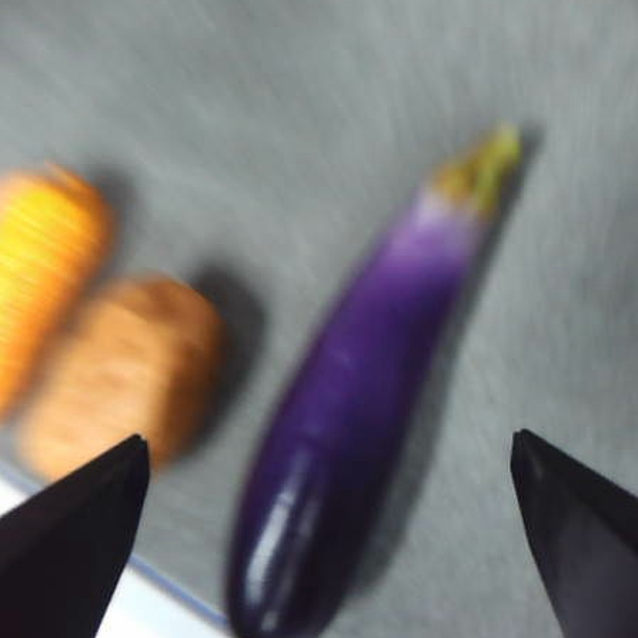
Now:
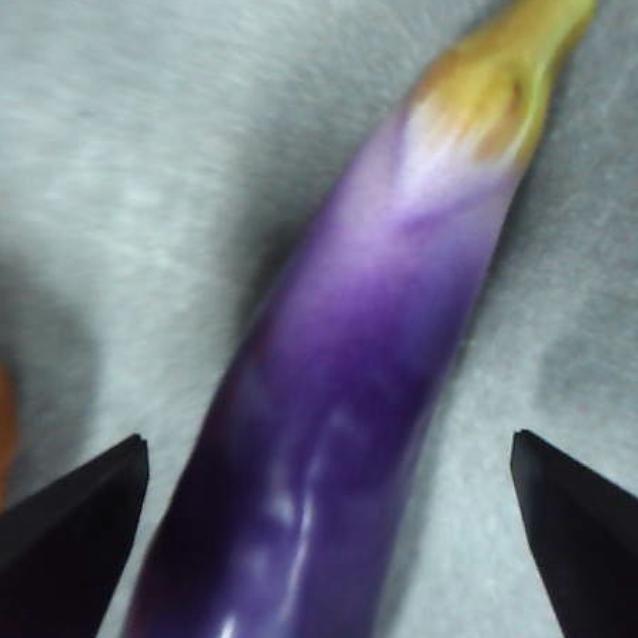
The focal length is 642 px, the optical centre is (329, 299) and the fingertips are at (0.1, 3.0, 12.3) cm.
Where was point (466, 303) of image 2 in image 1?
[454, 288]
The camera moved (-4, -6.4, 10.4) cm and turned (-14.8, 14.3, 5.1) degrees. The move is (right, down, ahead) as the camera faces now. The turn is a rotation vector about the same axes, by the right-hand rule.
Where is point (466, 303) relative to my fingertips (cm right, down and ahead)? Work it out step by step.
In image 1: (454, 288)
Lens distortion: small
With the camera's turn undone = (454, 288) rotated by (14.8, -14.3, -5.1) degrees = (284, 114)
Disparity in y = 114 - 303 = -189 px
Pixels from centre = 114 - 299 = -185 px
Depth = (focal length * move down - pixels from centre * move ahead) / disparity = (642 * (-6.4) - (-185) * 10.4) / (-189) = (-4108.8 - (-1924)) / (-189) = -2184.8 / (-189) = 11.6 cm
Right of the camera = (x - centre x) * depth / focal length = (466 - 329) * 11.6 / 642 = 2.5 cm
Down from the camera = (y - centre y) * depth / focal length = (303 - 299) * 11.6 / 642 = 0.1 cm
From the fingertips = (right, down, depth) - fingertips = (2.5, 0.1, 11.6) - (0.1, 3.0, 12.3) = (2.4, -2.9, -0.7) cm
If I closed now, would that point be between the fingertips? no
